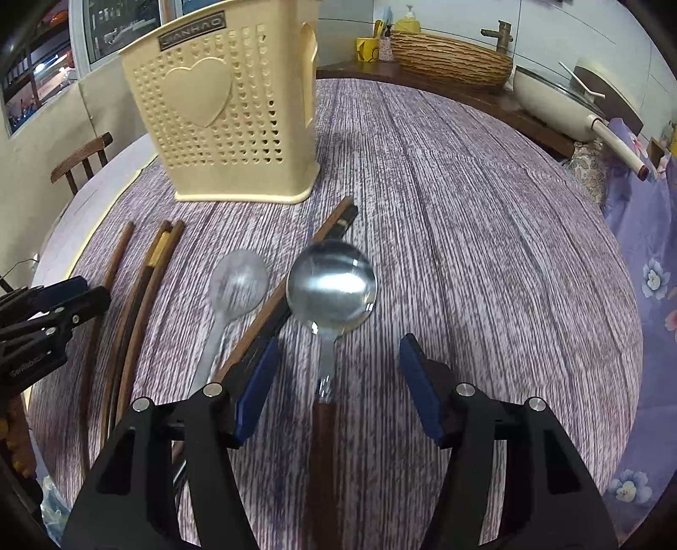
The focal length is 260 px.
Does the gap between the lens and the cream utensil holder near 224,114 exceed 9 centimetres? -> yep
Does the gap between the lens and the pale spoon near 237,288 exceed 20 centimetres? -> nope
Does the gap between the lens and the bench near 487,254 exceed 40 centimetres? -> nope
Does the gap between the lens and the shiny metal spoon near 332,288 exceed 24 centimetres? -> nope
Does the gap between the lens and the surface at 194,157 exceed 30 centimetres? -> nope
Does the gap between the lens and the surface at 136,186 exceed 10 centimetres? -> yep
